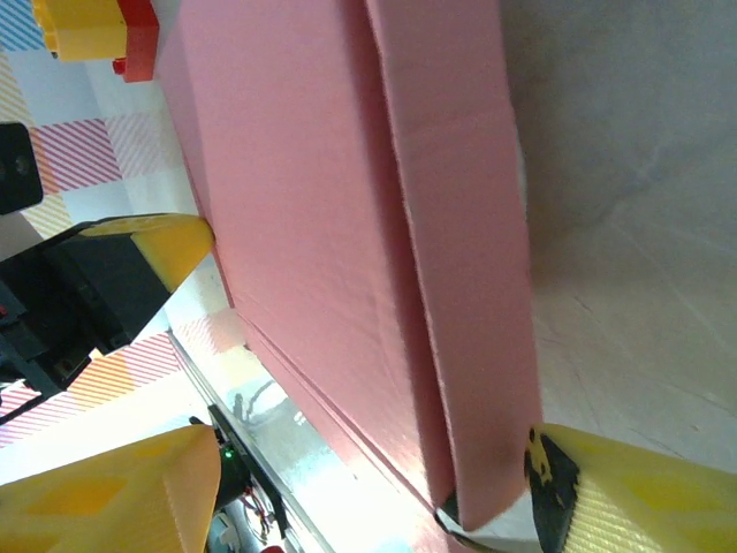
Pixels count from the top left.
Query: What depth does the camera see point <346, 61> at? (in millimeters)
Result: 79 mm
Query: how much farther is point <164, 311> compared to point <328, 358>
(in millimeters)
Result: 618 mm
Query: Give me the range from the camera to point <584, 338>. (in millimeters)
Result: 110 mm
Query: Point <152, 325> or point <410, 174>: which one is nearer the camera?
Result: point <410, 174>
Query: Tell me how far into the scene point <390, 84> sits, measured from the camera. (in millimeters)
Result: 72 mm
